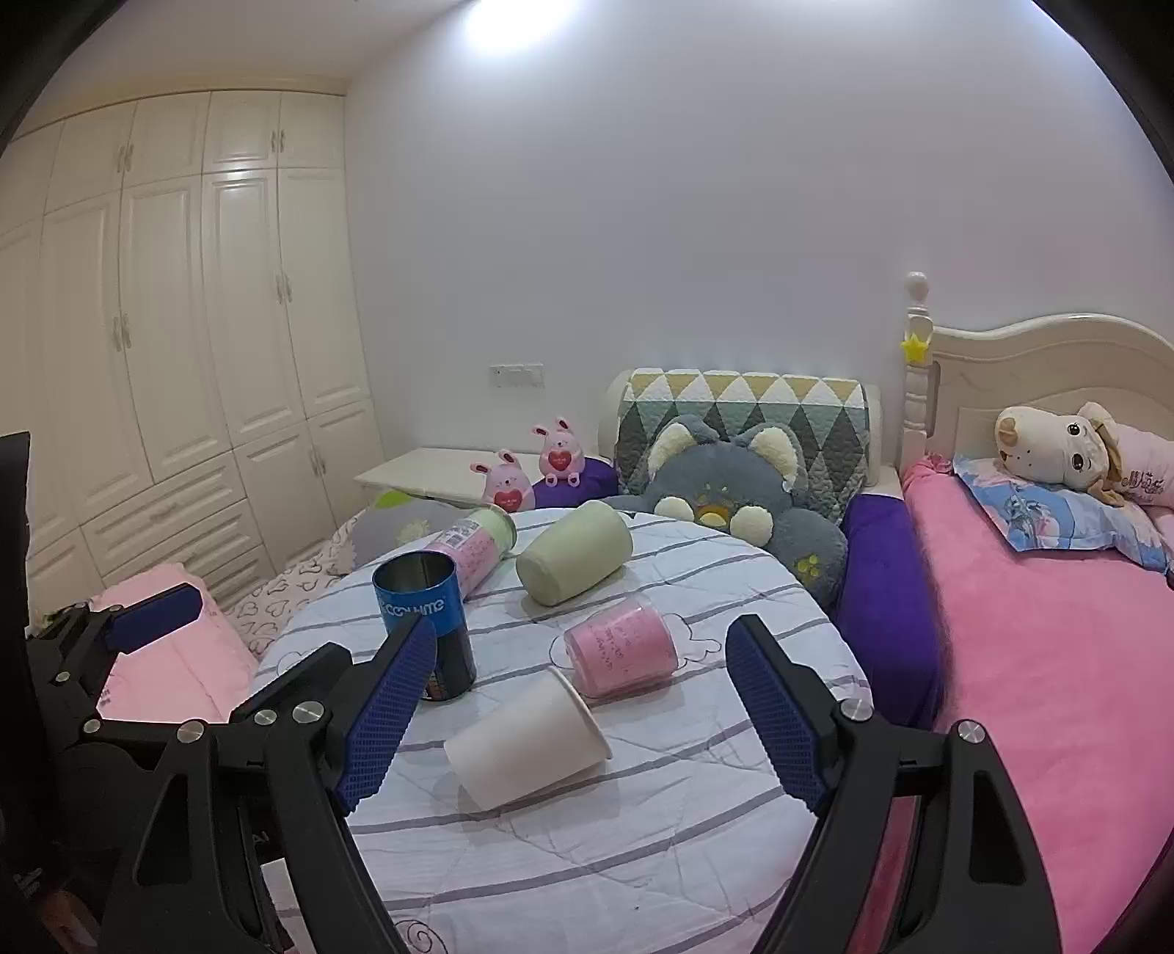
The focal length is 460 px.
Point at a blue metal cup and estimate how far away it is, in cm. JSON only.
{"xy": [417, 571], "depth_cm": 33.6}
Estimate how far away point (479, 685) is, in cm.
33.5
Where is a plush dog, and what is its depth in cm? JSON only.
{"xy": [743, 485], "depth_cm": 90.3}
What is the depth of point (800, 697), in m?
0.079
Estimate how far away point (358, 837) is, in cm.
19.9
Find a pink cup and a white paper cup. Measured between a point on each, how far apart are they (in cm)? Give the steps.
Pink cup: pixel (621, 647), depth ≈ 29.7 cm
White paper cup: pixel (540, 737), depth ≈ 22.6 cm
Gap in the image plane ≈ 5.9 cm
Depth gap = 29.7 - 22.6 = 7.1 cm
Distance = √(gap in the image plane² + depth gap²) = √(5.9² + 7.1²) = 9.2 cm
